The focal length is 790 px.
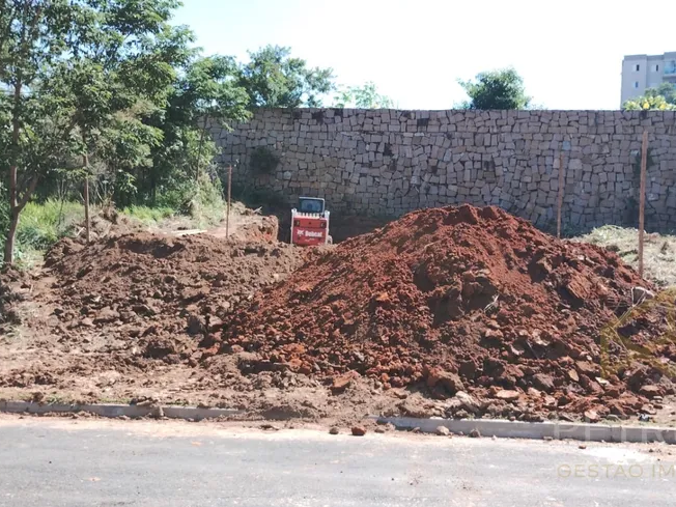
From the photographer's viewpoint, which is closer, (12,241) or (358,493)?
(358,493)

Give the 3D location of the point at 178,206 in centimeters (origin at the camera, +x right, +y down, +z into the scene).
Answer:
(-450, -132, 2229)

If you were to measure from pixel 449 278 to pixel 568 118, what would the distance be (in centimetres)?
1621

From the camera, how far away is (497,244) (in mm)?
11279

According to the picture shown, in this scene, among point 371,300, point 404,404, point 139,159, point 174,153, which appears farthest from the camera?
point 174,153

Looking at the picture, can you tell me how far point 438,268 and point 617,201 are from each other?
15774mm

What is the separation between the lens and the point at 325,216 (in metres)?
22.0

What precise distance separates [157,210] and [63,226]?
4795 millimetres

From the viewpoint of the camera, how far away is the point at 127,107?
1394 cm

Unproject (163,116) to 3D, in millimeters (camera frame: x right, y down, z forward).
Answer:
(-4810, -3768, 21726)

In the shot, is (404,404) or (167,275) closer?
(404,404)

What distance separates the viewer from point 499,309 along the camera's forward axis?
32.7 ft

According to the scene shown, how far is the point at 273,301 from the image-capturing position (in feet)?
38.0

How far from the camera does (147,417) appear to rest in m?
8.53

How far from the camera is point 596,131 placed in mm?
24593

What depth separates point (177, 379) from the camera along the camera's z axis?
978 cm

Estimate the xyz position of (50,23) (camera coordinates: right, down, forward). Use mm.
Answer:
(-4714, -3772, 12944)

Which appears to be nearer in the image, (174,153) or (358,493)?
(358,493)

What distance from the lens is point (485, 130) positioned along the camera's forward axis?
25494 millimetres

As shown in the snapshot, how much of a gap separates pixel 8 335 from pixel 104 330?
145 centimetres

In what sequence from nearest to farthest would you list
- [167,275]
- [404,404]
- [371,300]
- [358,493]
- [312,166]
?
[358,493] → [404,404] → [371,300] → [167,275] → [312,166]

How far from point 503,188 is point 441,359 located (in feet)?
55.6

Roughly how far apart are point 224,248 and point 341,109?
13.3 m
